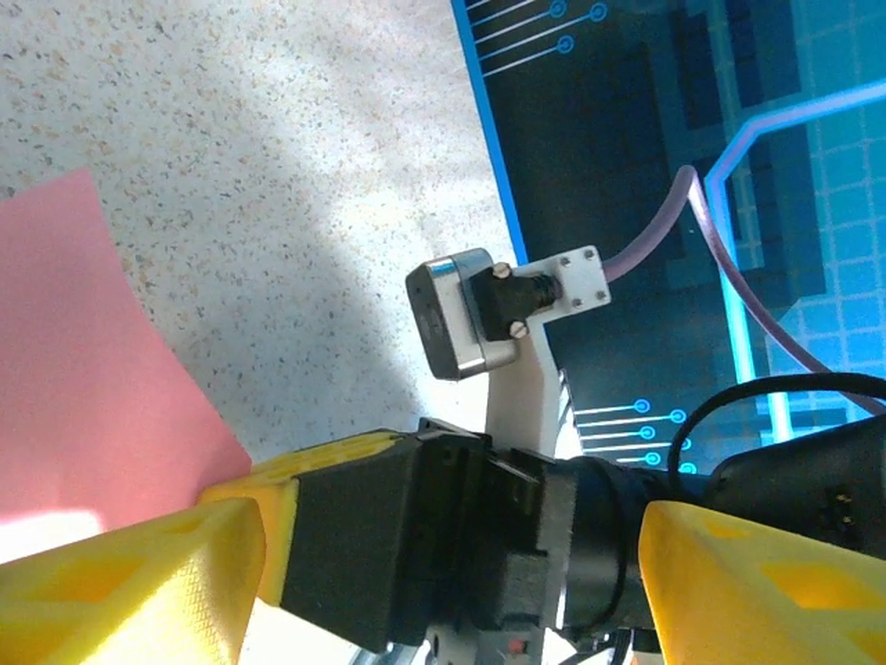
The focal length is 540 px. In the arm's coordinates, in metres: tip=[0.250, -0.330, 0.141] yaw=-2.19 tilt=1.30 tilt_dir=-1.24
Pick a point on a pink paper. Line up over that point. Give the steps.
Pink paper: pixel (112, 439)
Where the gripper would land: (43, 542)
Offset right in the image ~ 0.008 m
Offset up in the image ~ 0.029 m
Image right, in the arm's axes = (cos(yaw), sin(yaw)) = (cos(-2.19), sin(-2.19)) = (-0.580, -0.814)
Image up, in the arm's axes = (-sin(yaw), cos(yaw)) = (0.814, -0.580)
Move = offset right * image right + offset up * image up = 0.008 * (-0.580, -0.814) + 0.029 * (0.814, -0.580) = (0.019, -0.023) m
Target = tip + move = (0.250, -0.330) + (0.019, -0.023) = (0.269, -0.353) m
Distance to move = sqrt(0.019**2 + (-0.023)**2) = 0.030 m
Already lined up (within 0.02 m)? 0.030 >= 0.02, so no
